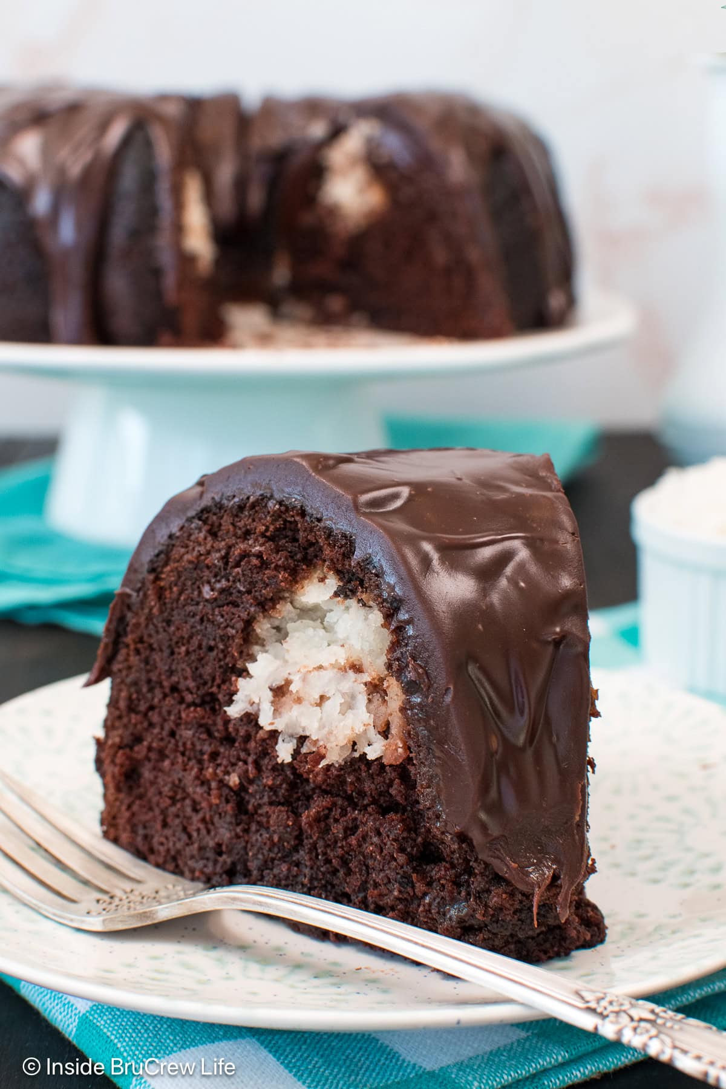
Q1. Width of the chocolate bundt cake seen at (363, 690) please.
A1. roughly 8.9 centimeters

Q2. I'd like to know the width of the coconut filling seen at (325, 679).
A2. roughly 3.2 centimeters

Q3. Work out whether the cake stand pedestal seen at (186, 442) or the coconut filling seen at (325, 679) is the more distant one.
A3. the cake stand pedestal

